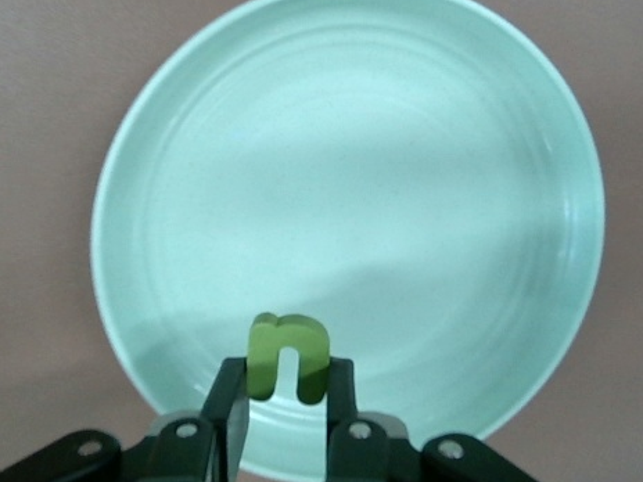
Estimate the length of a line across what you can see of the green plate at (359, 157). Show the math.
Actual size ≈ 19.4 cm
Opposite edges: (103, 172), (602, 236)
Size in the image = √((602 − 103)² + (236 − 172)²) = 503 px
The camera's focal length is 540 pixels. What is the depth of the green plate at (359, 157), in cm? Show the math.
Distance from the camera = focal length × actual size ÷ size in the image = 540 × 19.4 ÷ 503 = 20.8 cm
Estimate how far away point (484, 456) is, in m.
0.107
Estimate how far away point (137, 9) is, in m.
0.198
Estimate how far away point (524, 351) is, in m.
0.233
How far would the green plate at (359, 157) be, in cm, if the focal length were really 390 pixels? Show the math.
Distance from the camera = focal length × actual size ÷ size in the image = 390 × 19.4 ÷ 503 = 15.0 cm
